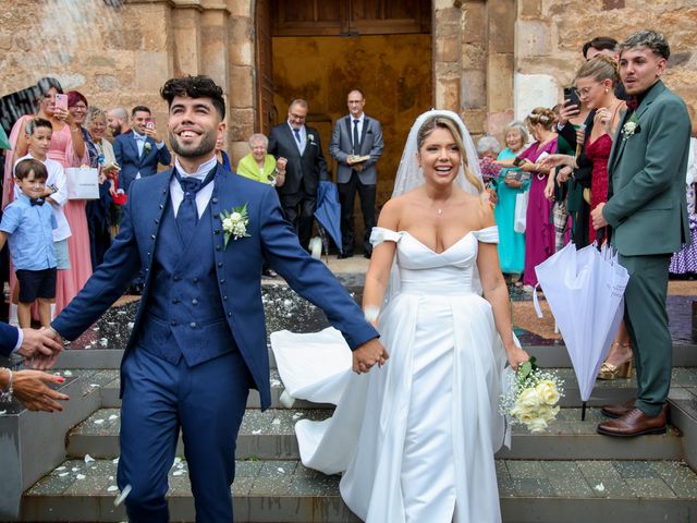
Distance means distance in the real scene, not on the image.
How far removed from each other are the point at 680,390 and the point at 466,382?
197 centimetres

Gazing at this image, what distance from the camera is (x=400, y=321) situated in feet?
12.1

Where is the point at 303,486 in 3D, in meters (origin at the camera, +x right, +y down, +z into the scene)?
(-0.24, 1.18, 4.11)

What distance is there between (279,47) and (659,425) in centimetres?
1329

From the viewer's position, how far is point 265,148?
9.90 meters

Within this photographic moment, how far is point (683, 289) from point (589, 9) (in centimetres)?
344

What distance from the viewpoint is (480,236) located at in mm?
3807

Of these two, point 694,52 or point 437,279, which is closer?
point 437,279

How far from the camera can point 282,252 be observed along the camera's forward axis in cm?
313

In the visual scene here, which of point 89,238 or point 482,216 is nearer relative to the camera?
point 482,216

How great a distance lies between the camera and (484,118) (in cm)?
1025

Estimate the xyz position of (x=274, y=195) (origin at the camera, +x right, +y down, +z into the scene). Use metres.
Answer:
(-0.30, -0.27, 3.20)

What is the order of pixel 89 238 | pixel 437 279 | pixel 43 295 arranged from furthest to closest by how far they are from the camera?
pixel 89 238 → pixel 43 295 → pixel 437 279

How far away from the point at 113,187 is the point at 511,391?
5733mm

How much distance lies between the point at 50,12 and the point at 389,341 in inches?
321

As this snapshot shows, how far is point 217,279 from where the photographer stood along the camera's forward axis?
3047mm

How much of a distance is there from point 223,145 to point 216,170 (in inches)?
273

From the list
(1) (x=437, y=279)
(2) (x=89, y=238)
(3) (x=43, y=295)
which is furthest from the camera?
(2) (x=89, y=238)

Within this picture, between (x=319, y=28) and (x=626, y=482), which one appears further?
(x=319, y=28)

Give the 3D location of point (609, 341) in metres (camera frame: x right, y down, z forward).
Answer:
(1.42, 0.43, 4.26)

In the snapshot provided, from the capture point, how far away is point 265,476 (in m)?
4.27

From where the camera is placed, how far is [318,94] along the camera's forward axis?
16047 millimetres

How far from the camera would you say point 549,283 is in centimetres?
438
